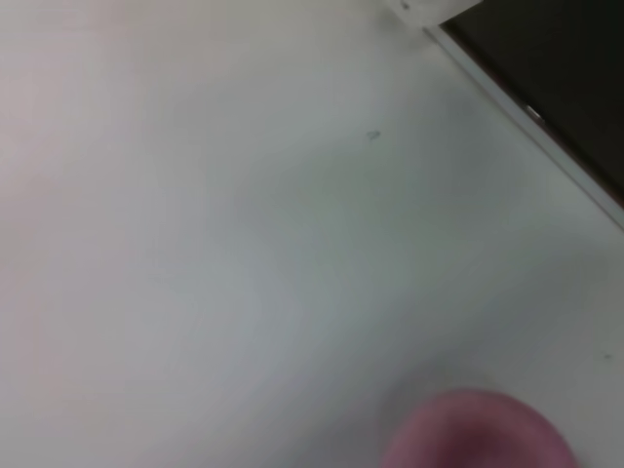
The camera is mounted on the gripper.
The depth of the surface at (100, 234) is 0.264 m.
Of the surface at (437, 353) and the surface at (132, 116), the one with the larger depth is the surface at (132, 116).
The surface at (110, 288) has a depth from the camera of 0.257 m.
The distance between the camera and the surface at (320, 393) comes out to 0.238 m.
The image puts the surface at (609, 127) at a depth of 0.219 m.
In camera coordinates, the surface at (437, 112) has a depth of 0.269 m.
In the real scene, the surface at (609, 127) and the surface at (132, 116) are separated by 0.199 m, point to point.
